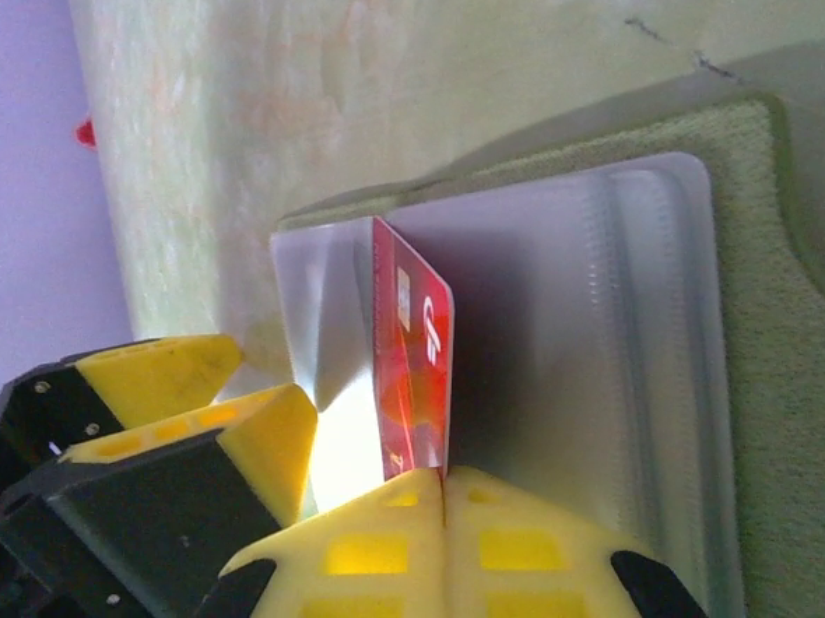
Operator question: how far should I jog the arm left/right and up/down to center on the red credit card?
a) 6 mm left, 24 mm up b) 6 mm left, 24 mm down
a) 6 mm left, 24 mm up
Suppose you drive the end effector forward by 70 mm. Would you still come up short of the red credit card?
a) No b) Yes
a) No
